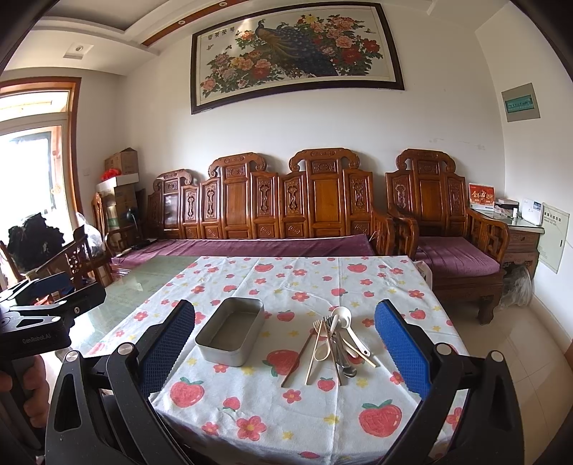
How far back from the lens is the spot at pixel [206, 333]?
49.6 centimeters.
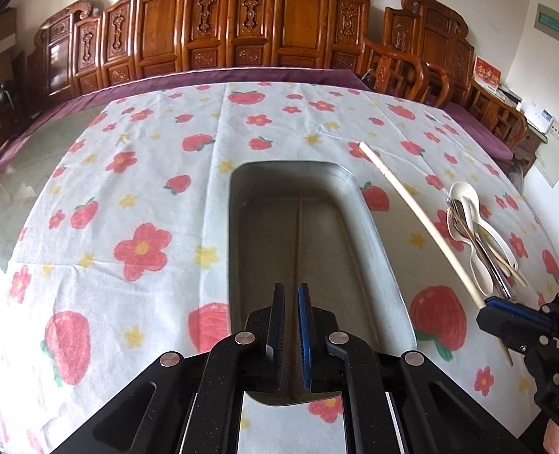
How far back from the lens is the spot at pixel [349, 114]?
45.0 centimeters.
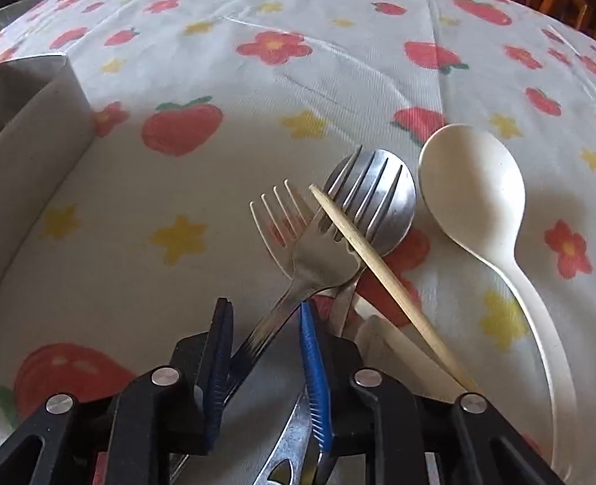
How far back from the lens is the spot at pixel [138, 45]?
25.1 centimeters.
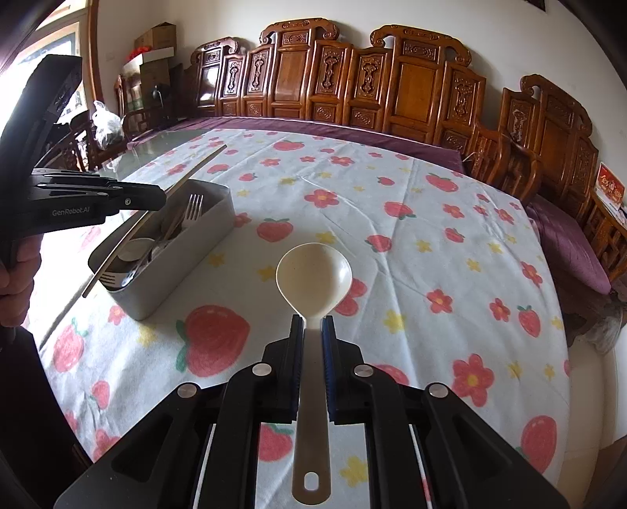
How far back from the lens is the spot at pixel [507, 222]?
37.2 centimeters.
